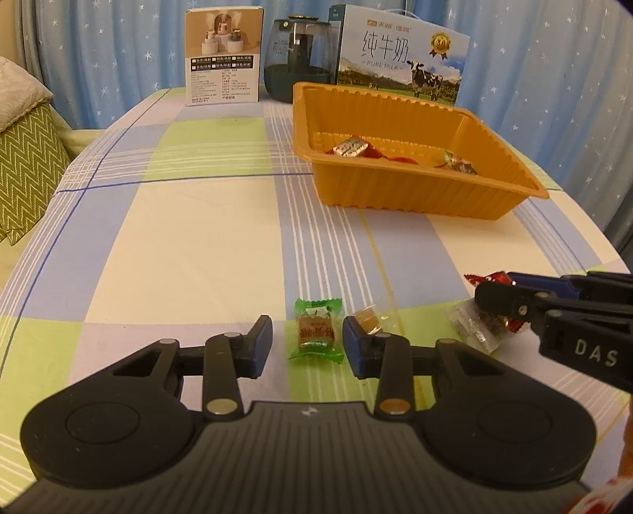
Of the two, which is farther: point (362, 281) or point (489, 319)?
point (362, 281)

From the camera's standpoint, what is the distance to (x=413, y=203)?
10.50 inches

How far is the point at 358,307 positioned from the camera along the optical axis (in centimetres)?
19.9

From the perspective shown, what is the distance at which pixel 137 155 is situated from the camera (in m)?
0.317

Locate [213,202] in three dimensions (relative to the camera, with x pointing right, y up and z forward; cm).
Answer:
(-9.0, 4.5, 26.4)

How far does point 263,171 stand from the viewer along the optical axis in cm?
30.8

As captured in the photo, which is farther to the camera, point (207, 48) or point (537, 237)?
point (207, 48)

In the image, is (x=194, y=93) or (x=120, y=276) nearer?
(x=120, y=276)

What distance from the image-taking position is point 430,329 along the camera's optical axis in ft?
0.621

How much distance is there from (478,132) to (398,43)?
24.7 centimetres

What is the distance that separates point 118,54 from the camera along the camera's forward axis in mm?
716

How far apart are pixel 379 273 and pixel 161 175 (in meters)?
0.249

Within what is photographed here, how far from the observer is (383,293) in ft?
0.685

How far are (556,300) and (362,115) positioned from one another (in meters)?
0.340

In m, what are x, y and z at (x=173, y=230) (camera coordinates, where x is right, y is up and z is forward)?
(-0.116, 0.017, 0.234)

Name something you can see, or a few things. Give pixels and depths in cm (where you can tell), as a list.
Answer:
- clear-wrapped snack (475, 324)
- pure-milk carton (400, 55): 45.2 cm
- white product box (224, 55): 41.2 cm
- green-wrapped candy (315, 330): 16.6 cm
- small amber candy (368, 316)
- orange plastic tray (435, 198): 25.8 cm

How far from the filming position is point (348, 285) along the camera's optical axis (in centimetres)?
21.1

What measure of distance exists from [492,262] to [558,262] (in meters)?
0.116
